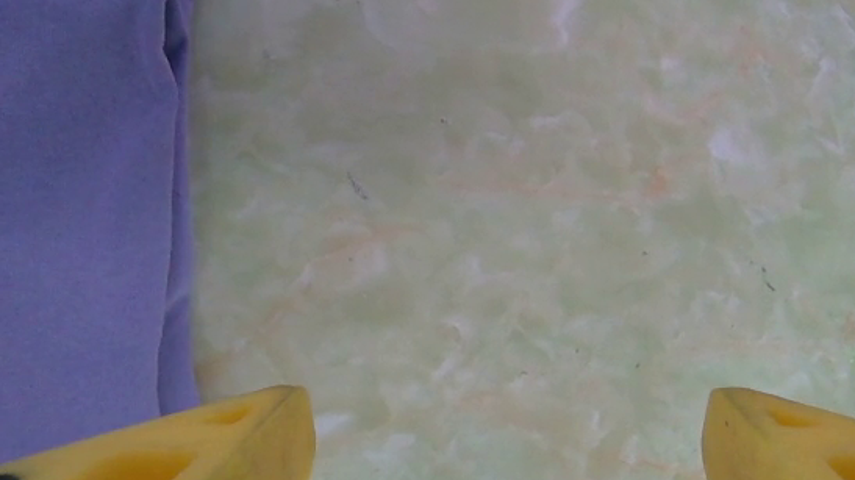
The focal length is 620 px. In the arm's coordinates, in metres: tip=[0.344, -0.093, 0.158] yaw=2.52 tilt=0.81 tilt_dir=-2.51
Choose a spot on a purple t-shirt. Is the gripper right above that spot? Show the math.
Purple t-shirt: pixel (86, 172)
Spot straight below the gripper: (386, 355)
Offset right in the image ≈ -0.097 m
Offset up in the image ≈ 0.053 m
Image right, in the arm's axes = (cos(yaw), sin(yaw)) = (cos(2.52), sin(2.52)) = (-0.813, 0.582)
Image up, in the arm's axes = (-sin(yaw), cos(yaw)) = (-0.582, -0.813)
Move = offset right × image right + offset up × image up = -0.097 × (-0.813, 0.582) + 0.053 × (-0.582, -0.813) = (0.048, -0.100) m
Target = tip + move = (0.344, -0.093) + (0.048, -0.100) = (0.392, -0.193) m
Length of the move = √(0.048² + (-0.100)²) = 0.111 m
Lined up (within 0.02 m)? 0.111 ≥ 0.02, so no
